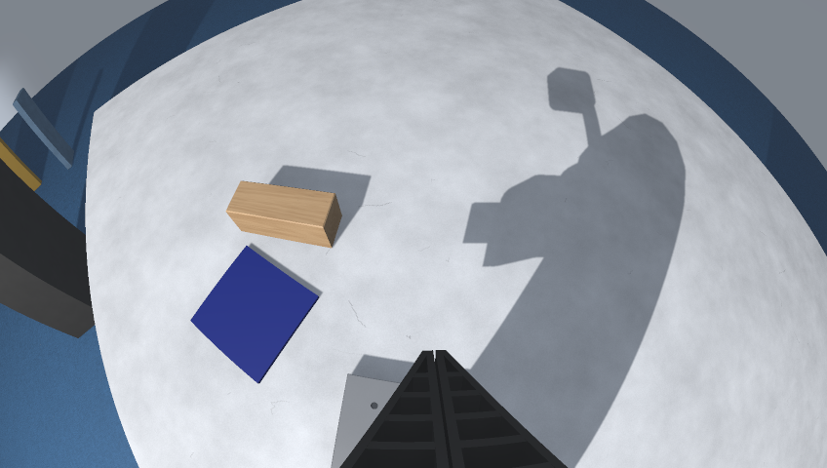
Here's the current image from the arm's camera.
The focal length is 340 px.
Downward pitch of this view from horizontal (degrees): 62°
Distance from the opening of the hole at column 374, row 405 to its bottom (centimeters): 0.8 cm
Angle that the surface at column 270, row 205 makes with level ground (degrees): 0°
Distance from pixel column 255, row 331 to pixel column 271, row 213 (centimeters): 8.3 cm
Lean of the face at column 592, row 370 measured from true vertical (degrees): 90°
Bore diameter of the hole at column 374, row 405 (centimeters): 0.4 cm
